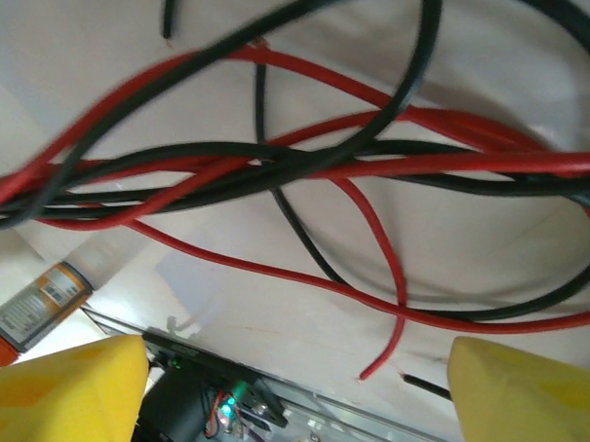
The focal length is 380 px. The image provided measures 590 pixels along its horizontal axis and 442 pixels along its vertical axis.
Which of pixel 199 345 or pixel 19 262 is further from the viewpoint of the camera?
pixel 19 262

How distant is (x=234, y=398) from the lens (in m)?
0.353

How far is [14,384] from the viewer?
7.0cm

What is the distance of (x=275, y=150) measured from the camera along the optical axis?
80 mm

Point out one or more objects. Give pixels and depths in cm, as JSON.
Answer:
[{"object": "small bottle", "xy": [41, 306], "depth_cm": 38.9}]

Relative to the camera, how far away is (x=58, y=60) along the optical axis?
157 millimetres

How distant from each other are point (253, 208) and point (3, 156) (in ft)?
0.849

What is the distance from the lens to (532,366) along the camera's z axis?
0.075m

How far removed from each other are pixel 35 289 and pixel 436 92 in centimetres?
44.7

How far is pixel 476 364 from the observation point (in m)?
0.082

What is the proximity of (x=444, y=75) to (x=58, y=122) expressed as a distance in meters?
0.195

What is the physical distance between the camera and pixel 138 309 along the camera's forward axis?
375 millimetres

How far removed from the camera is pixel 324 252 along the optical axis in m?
0.142

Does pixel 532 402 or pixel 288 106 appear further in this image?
pixel 288 106

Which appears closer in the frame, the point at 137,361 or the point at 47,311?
the point at 137,361

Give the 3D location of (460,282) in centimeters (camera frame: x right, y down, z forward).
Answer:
(4.9, 1.8, 11.4)

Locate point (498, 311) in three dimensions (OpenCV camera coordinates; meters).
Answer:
(0.058, 0.026, 0.109)

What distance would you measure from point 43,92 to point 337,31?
0.546 feet
